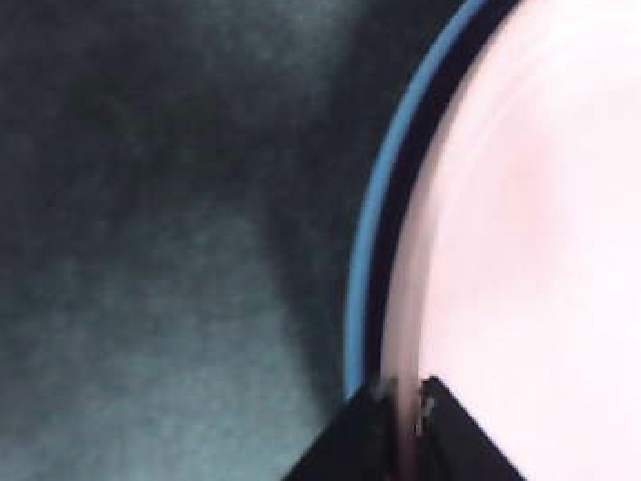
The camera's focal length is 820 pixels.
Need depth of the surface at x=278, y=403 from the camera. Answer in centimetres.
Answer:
The camera is 17.2 cm from the surface at x=278, y=403.
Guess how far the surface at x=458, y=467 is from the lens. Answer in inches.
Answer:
That's 3.7 in.
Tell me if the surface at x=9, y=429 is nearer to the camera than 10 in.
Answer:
Yes.
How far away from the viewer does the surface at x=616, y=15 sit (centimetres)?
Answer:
18.0 cm.
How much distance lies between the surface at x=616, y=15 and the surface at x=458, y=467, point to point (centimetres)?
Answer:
roughly 12.7 cm
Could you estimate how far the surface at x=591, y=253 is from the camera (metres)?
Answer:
Roughly 0.185 m.
